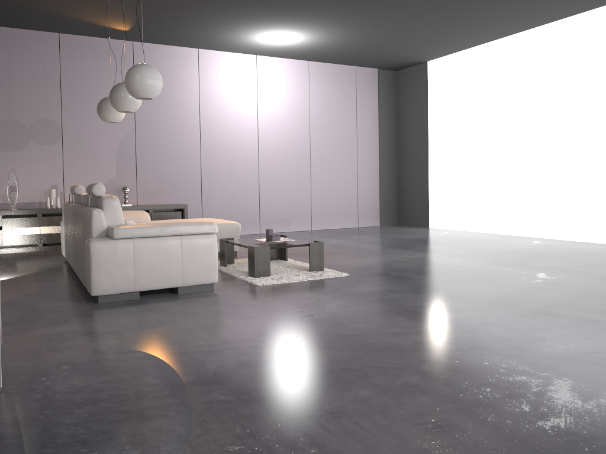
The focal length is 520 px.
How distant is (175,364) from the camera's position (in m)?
2.40

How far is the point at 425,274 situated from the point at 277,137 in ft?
16.1

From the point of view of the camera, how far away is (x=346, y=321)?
3097mm

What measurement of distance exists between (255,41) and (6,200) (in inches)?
164

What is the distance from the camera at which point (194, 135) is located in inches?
326

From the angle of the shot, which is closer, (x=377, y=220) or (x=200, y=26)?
(x=200, y=26)

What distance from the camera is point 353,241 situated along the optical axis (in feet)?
24.4

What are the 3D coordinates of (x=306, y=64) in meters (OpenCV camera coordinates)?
(0.07, -2.41, 9.22)

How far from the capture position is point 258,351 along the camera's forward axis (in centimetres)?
257

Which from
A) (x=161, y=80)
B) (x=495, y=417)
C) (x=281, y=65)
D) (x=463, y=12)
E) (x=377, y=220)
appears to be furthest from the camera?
(x=377, y=220)

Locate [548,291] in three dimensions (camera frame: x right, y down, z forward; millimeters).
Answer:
(1813, 664, 3865)

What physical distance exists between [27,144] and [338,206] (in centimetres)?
512

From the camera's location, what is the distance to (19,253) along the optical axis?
6669 millimetres

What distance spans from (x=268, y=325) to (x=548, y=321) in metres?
1.62

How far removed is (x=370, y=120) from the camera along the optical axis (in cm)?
988

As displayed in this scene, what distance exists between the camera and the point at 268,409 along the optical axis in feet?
6.23

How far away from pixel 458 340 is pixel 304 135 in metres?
6.84

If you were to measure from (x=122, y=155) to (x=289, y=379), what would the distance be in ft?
20.8

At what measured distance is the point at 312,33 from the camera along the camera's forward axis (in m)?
7.59

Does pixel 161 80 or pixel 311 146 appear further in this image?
pixel 311 146

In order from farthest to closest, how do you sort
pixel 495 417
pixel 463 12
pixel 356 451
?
pixel 463 12 → pixel 495 417 → pixel 356 451

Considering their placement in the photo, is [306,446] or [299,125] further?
[299,125]

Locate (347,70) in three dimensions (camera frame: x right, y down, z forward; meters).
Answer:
(0.82, -2.41, 9.62)
